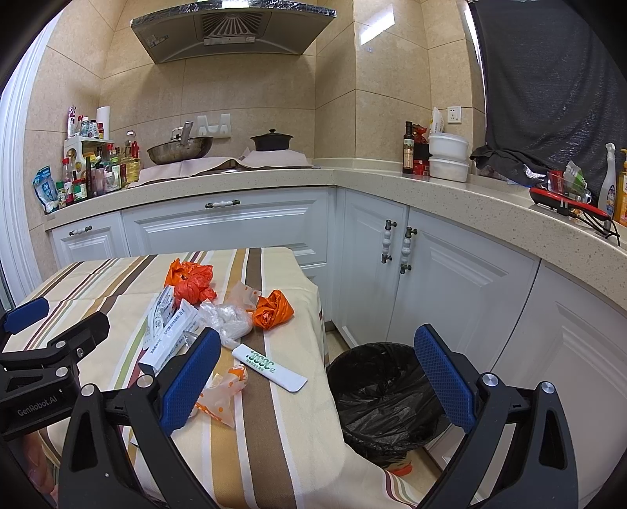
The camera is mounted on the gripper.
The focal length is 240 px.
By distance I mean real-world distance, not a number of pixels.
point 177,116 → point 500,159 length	1540 mm.
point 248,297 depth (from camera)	314 mm.
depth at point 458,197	361 mm.
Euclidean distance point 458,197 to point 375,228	332 mm.
